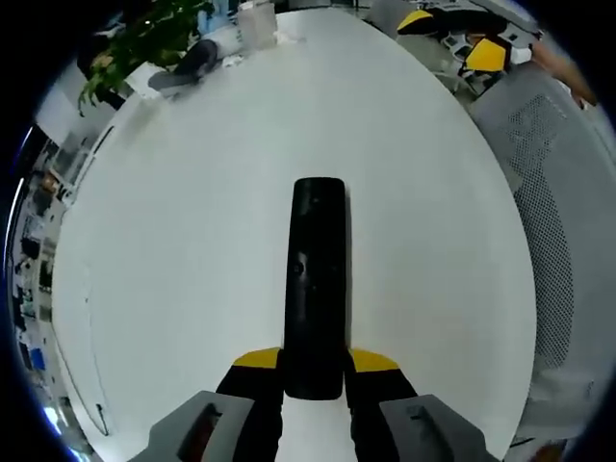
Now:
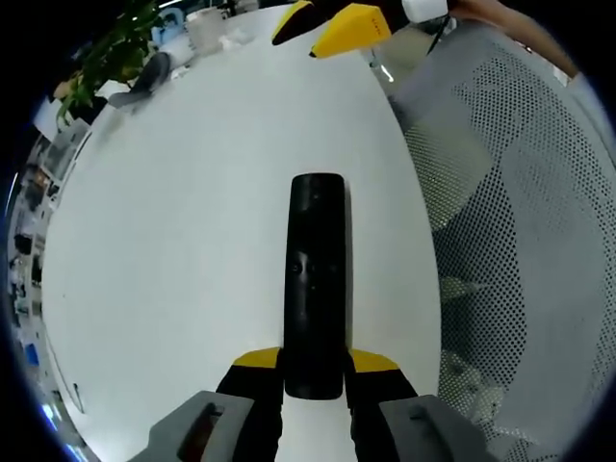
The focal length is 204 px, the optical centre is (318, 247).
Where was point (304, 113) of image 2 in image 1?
[416, 114]
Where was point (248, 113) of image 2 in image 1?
[361, 103]
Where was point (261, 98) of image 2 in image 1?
[366, 92]
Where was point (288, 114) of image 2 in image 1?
[403, 112]
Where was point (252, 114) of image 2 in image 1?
[366, 105]
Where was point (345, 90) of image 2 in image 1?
[435, 99]
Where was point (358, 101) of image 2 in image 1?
[449, 111]
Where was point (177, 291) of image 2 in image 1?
hidden
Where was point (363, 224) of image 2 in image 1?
[488, 211]
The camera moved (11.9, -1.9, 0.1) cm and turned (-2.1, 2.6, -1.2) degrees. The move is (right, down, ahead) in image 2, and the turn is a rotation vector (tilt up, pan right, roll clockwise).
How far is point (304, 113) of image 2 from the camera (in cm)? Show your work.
Match in image 1: (416, 114)
Lens distortion: too large to triangulate
Depth by eye ≈ 17.2 cm
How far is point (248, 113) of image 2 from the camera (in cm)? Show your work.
Match in image 1: (361, 103)
Lens distortion: too large to triangulate
Depth by eye ≈ 17.7 cm
